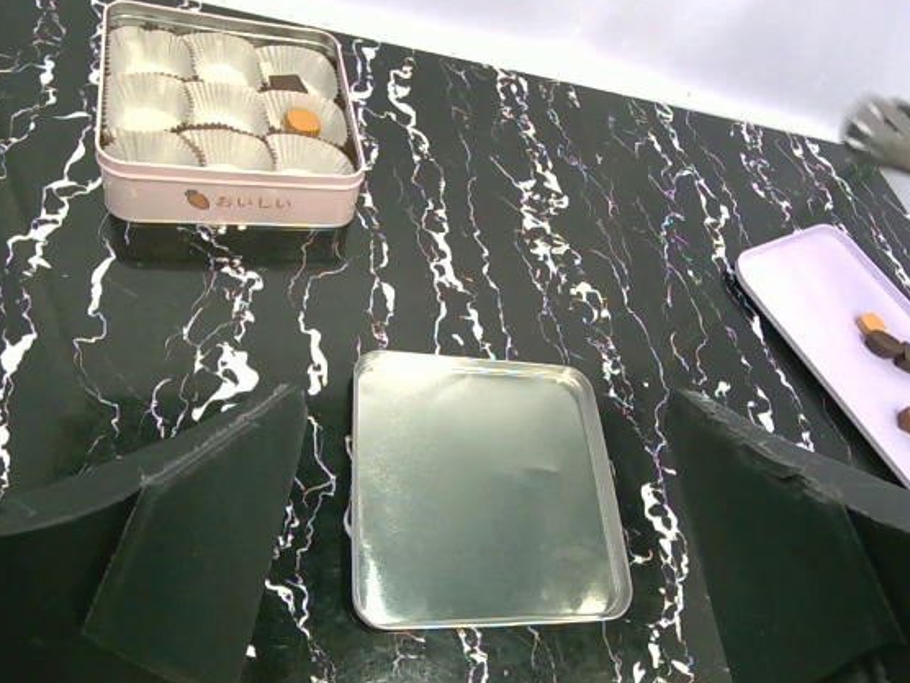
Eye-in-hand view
The approach-axis offset between the TCP and the silver tin lid at pixel (483, 493) is 11 cm.
The axial distance from the jaws to the pink tin box at pixel (229, 200) is 29 cm.
To line the gripper up with the pink tin box at pixel (229, 200), it needs to move 19 cm to the left.
